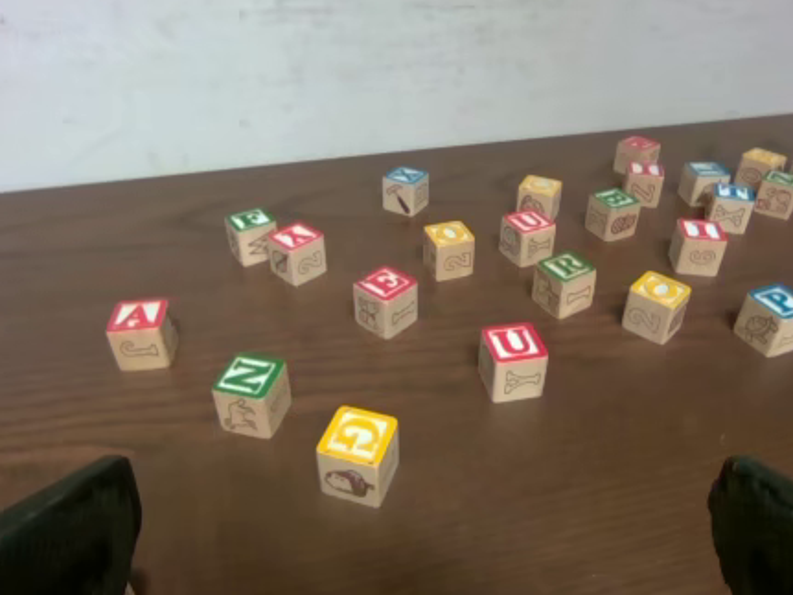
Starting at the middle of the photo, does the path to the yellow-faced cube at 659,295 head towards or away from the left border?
away from
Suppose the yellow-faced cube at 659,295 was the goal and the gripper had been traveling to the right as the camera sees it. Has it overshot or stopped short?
stopped short
